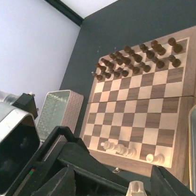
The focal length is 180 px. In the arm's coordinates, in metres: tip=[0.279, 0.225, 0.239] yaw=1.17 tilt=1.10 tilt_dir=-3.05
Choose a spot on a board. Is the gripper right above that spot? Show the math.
Board: pixel (138, 116)
Going straight down, the gripper lands at: (145, 180)
Error right in the picture ≈ -0.124 m
Error up in the picture ≈ 0.142 m
Picture right, in the arm's axes = (cos(yaw), sin(yaw)) = (cos(1.17), sin(1.17)) = (0.390, 0.921)
Picture up, in the arm's axes = (-sin(yaw), cos(yaw)) = (-0.921, 0.390)
Move = error right × picture right + error up × picture up = -0.124 × (0.390, 0.921) + 0.142 × (-0.921, 0.390) = (-0.179, -0.059) m
Target = tip + move = (0.279, 0.225) + (-0.179, -0.059) = (0.100, 0.166) m
Distance to move = √((-0.179)² + (-0.059)²) = 0.188 m
Lined up (within 0.02 m)? 0.188 ≥ 0.02, so no
